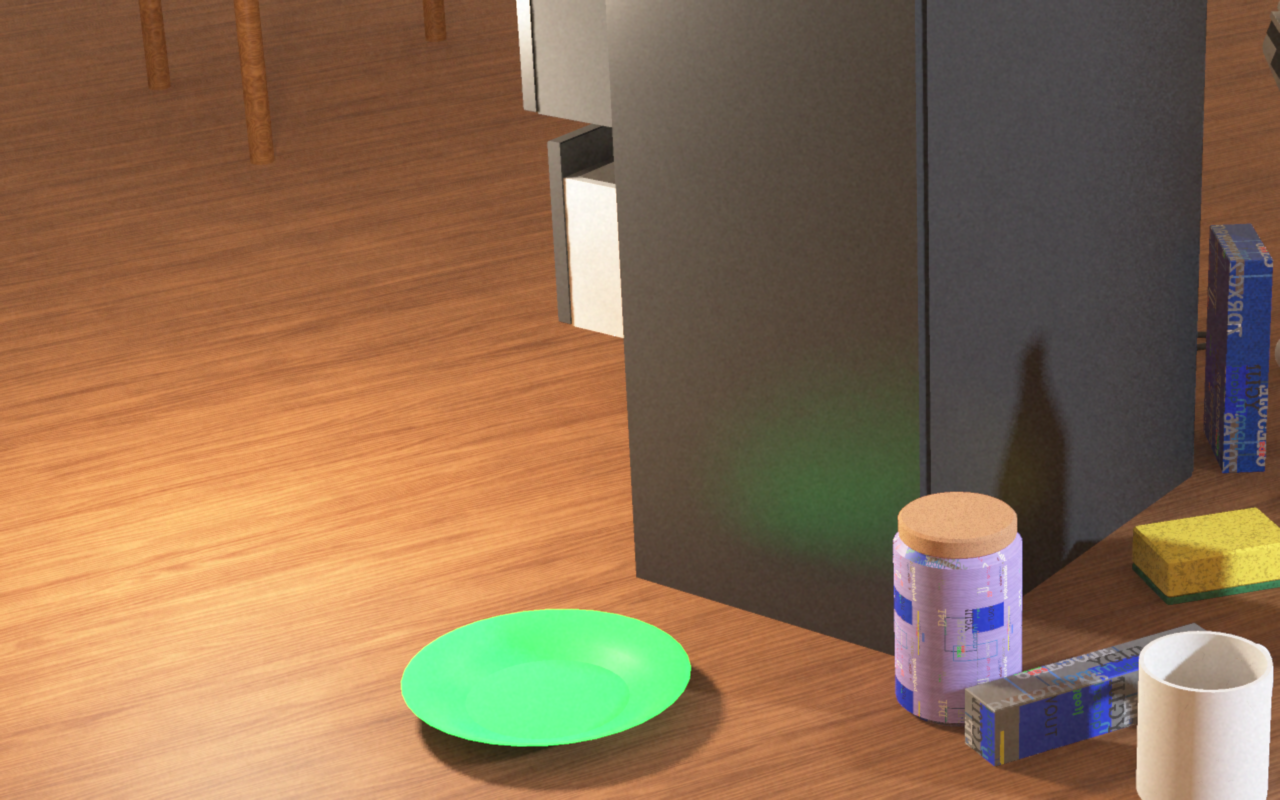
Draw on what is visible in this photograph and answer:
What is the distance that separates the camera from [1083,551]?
2169mm

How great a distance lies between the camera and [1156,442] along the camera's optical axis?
223.1 centimetres

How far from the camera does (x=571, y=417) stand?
2473 mm

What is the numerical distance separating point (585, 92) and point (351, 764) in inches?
20.70

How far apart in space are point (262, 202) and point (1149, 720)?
5.071 ft

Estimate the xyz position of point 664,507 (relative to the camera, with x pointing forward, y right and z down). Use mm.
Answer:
(2124, 19, 81)

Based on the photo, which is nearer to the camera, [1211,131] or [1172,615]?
[1172,615]

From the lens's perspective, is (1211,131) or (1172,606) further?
(1211,131)

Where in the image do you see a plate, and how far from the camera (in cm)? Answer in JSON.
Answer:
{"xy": [545, 677], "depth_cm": 201.4}

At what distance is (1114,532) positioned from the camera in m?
2.202

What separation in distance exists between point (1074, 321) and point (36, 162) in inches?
62.25

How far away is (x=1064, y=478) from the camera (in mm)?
2120

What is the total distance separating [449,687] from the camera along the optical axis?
6.548ft

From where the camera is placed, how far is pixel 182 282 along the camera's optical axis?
9.360 ft

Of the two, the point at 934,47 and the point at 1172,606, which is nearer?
the point at 934,47

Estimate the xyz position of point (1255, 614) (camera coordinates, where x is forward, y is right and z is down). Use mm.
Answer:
(2061, 452, 158)

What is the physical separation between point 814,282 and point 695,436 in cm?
18.1

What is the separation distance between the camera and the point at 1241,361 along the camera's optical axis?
2.258 m
